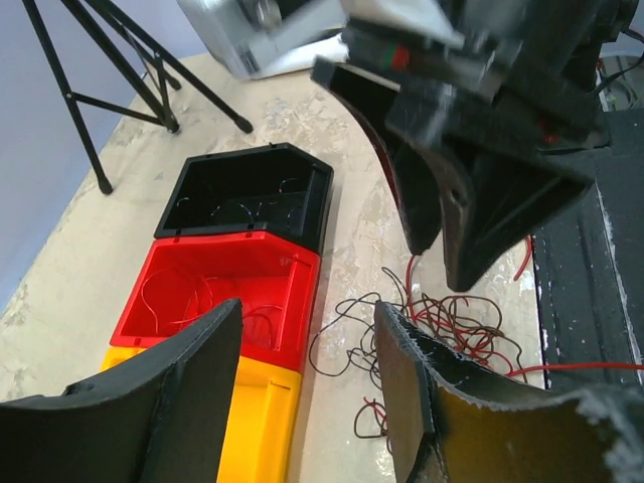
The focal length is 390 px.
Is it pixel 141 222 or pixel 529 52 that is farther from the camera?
pixel 141 222

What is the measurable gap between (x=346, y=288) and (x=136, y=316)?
8.40 inches

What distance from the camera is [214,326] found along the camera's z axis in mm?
112

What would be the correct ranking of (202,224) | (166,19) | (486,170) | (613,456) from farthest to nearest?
1. (166,19)
2. (202,224)
3. (486,170)
4. (613,456)

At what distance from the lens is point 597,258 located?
0.344m

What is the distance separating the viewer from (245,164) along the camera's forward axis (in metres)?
0.472

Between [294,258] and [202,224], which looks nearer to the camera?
[294,258]

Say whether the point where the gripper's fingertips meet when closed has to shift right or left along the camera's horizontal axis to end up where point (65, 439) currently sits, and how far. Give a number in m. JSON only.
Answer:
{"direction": "left", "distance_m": 0.025}

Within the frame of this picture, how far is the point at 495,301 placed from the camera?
1.174 feet

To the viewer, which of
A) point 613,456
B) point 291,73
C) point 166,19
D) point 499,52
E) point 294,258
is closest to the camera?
point 613,456

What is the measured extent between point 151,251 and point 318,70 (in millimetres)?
331

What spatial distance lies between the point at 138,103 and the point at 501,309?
2.539 ft

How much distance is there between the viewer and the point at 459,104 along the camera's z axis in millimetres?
110

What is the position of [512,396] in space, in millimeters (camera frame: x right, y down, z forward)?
(29, 24, 62)

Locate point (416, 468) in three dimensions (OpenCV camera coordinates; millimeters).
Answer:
(19, 47, 82)

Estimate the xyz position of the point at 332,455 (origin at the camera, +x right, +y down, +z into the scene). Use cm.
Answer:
(0.4, 17.9, 33.2)

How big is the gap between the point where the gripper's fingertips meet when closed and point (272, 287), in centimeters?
29.8

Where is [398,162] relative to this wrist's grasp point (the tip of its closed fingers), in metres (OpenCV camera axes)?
(0.042, -0.063, 0.038)

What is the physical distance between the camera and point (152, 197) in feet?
1.967

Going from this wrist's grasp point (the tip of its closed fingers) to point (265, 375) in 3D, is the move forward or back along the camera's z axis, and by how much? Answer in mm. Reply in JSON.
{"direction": "forward", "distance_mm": 185}

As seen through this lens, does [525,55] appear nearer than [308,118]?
Yes

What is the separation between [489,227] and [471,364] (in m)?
0.100

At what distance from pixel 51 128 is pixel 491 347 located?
76.4 centimetres

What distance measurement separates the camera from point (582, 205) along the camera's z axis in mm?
374

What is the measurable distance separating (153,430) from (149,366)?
0.017 meters

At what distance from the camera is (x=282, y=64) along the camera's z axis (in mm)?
648

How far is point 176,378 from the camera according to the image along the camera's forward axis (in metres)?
0.081
